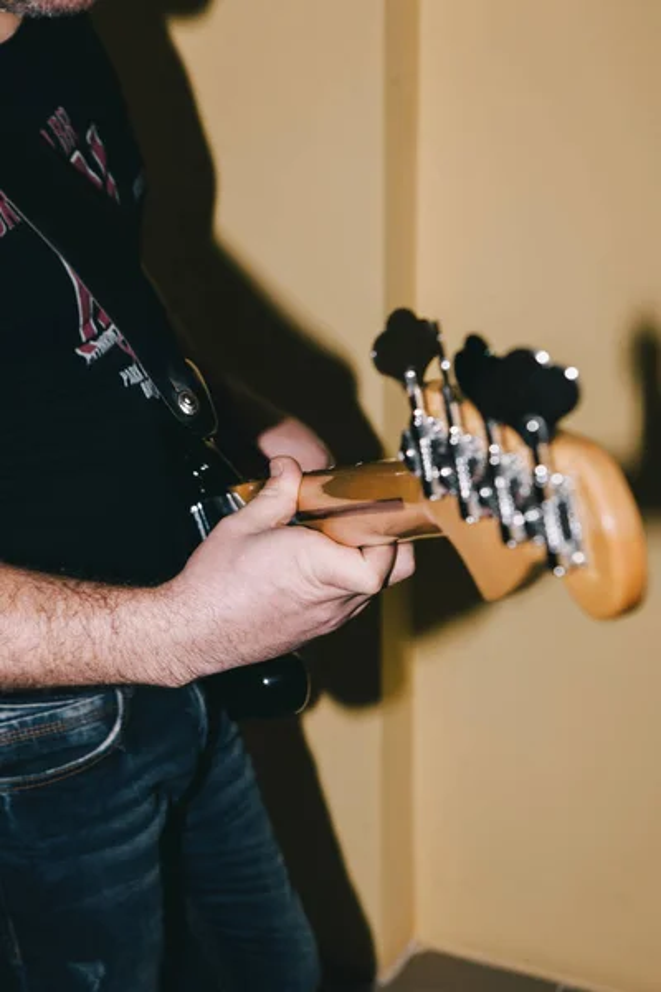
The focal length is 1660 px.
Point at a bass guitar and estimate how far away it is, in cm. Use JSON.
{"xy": [458, 488], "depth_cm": 125.0}
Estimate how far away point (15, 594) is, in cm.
147.2
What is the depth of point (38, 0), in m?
1.620
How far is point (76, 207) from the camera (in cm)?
170.9
